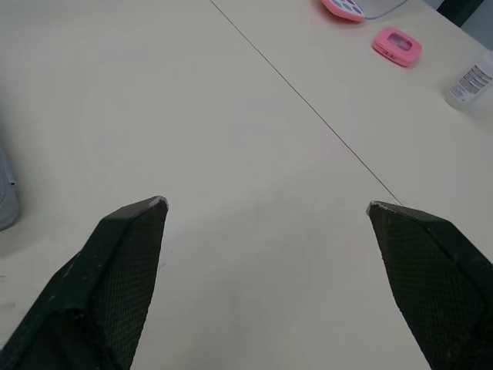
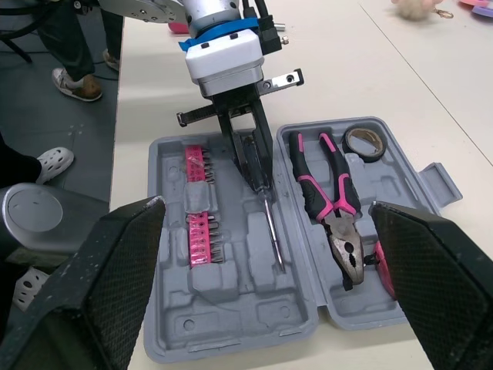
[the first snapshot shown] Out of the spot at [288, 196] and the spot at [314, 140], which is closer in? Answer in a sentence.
Comparing the spot at [288, 196] and the spot at [314, 140], the smaller distance from the camera belongs to the spot at [288, 196].

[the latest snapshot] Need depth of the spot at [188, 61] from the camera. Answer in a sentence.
The range from the camera to the spot at [188, 61] is 19.1 cm.

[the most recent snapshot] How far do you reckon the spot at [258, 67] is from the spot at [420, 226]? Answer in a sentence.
The direct distance between the spot at [258, 67] and the spot at [420, 226] works out to 15.8 cm.

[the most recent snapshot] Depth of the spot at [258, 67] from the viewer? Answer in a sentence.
Along the camera's viewing axis, the spot at [258, 67] is 20.0 cm out.

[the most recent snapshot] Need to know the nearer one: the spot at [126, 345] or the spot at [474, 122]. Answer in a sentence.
Comparing the spot at [126, 345] and the spot at [474, 122], the smaller distance from the camera belongs to the spot at [126, 345].

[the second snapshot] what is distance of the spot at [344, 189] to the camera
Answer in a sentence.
The estimated depth of the spot at [344, 189] from the camera is 26.8 cm.

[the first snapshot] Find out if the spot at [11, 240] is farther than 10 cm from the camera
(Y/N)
Y.

